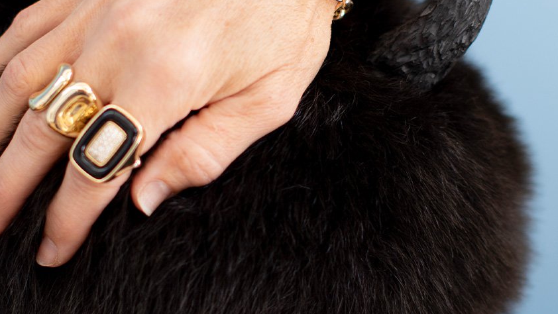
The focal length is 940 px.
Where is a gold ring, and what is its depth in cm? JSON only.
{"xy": [108, 144], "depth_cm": 31.0}
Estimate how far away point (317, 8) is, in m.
0.348
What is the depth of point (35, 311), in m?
0.324
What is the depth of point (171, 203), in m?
0.323
